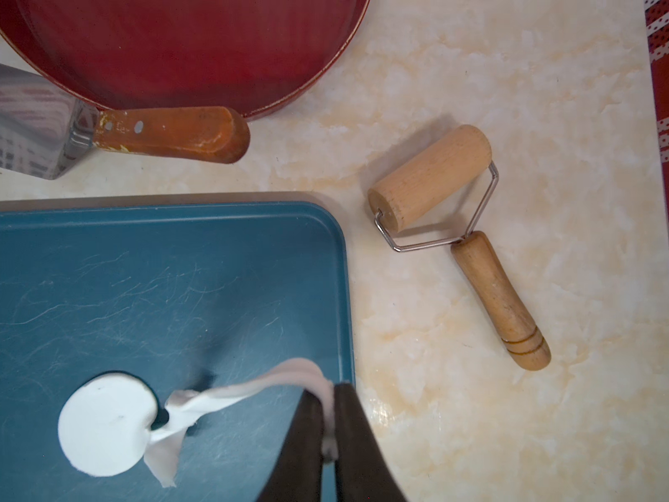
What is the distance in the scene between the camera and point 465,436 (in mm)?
242

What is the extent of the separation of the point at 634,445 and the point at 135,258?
1.489 ft

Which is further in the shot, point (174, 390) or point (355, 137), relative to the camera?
point (355, 137)

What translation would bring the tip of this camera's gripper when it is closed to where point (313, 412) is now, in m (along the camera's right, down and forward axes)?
(-0.004, -0.004, -0.012)

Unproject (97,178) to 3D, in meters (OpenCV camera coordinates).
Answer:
(-0.184, -0.052, 0.210)

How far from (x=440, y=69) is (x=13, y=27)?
334 millimetres

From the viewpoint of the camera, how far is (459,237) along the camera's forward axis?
0.231 meters

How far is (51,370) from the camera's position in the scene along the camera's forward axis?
0.192 m

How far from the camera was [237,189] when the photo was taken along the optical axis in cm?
22.5

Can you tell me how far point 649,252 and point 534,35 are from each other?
0.225m

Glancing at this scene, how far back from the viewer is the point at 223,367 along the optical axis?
20.9 centimetres

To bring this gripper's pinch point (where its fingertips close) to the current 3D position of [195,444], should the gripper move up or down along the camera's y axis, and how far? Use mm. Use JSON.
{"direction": "down", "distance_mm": 83}

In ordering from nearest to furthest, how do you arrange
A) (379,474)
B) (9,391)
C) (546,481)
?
(379,474)
(9,391)
(546,481)

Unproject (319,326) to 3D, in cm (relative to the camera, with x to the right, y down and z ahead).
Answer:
(-1.2, 5.6, 22.4)

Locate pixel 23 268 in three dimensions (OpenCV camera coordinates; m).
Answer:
(-0.224, 0.012, 0.194)

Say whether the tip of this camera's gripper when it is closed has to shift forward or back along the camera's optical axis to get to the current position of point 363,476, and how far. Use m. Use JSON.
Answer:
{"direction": "back", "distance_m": 0.034}

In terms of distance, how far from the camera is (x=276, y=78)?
231 millimetres

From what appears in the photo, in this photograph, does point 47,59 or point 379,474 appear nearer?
point 379,474

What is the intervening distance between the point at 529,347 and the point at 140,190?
0.326 m

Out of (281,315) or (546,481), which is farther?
(546,481)

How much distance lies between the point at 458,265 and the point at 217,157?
0.208 meters

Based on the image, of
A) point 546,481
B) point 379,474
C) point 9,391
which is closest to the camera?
point 379,474

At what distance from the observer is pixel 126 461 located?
0.192 meters

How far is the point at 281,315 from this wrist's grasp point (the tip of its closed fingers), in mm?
129

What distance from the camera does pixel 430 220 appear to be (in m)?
0.246

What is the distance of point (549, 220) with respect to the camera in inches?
10.46

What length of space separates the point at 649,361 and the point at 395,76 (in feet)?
1.122
